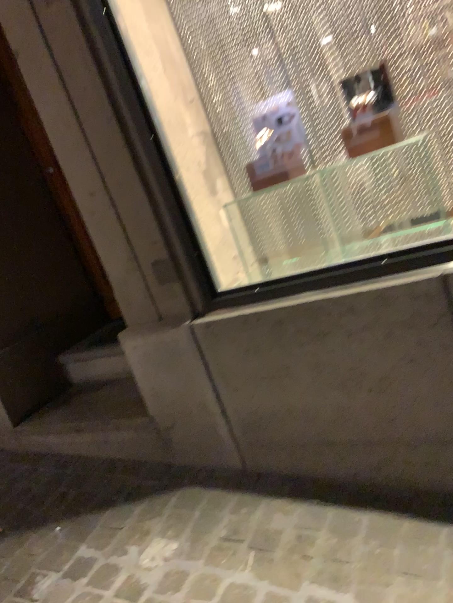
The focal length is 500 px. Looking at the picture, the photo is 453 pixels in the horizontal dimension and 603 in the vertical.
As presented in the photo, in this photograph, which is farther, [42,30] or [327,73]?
[327,73]

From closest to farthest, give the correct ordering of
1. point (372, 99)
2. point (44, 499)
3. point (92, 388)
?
point (372, 99)
point (44, 499)
point (92, 388)

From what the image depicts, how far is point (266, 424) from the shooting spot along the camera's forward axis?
1697 millimetres

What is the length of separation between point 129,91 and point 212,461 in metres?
1.29

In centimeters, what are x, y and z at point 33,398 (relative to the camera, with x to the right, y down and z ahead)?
(-94, 50, 246)

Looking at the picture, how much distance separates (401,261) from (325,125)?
75 centimetres

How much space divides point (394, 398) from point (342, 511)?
36 centimetres

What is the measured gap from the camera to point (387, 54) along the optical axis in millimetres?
1670

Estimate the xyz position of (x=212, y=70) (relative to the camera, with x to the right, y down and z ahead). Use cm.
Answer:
(-5, -90, 202)

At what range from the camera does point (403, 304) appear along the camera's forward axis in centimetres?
134

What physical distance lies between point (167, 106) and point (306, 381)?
101cm

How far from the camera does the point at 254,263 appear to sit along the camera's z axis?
2.16 meters

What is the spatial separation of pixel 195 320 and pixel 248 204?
682 mm

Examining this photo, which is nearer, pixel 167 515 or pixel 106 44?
pixel 106 44

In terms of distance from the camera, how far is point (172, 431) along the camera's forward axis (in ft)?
6.30

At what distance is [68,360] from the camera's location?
2547 mm

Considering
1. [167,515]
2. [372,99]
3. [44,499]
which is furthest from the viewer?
[44,499]

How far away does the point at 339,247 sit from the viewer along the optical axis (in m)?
1.53

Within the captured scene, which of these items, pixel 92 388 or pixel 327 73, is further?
pixel 92 388

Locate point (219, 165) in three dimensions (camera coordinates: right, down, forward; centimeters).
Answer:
(-2, -52, 203)

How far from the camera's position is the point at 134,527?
1620 mm

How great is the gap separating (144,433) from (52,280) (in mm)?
1135

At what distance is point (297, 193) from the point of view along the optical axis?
6.68ft
